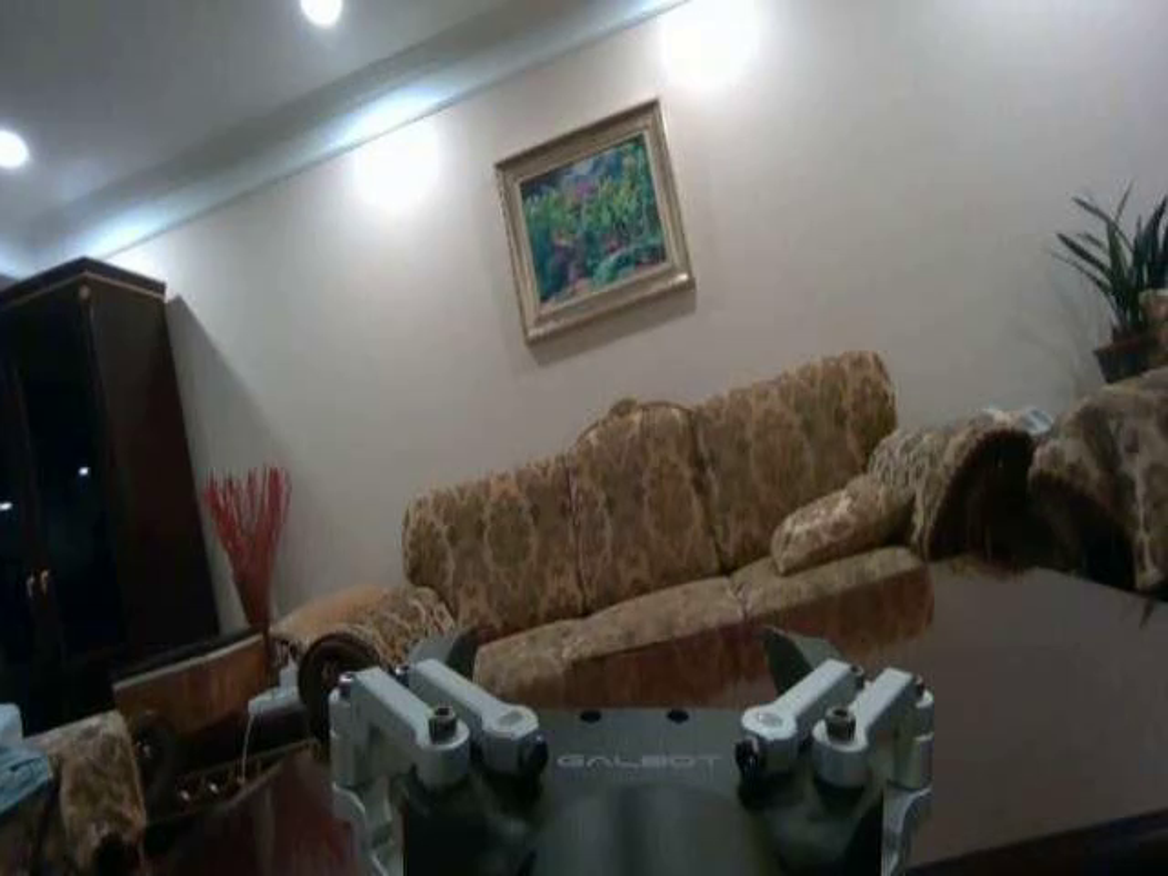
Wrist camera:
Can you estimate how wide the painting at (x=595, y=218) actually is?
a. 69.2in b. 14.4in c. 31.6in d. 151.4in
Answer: c. 31.6in
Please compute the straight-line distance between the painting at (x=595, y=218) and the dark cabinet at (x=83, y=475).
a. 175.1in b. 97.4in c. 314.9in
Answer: b. 97.4in
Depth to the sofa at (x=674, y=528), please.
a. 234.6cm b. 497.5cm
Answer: a. 234.6cm
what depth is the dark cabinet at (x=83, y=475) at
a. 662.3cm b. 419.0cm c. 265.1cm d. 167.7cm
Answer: c. 265.1cm
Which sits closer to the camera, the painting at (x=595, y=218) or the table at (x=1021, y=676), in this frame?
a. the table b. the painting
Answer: a. the table
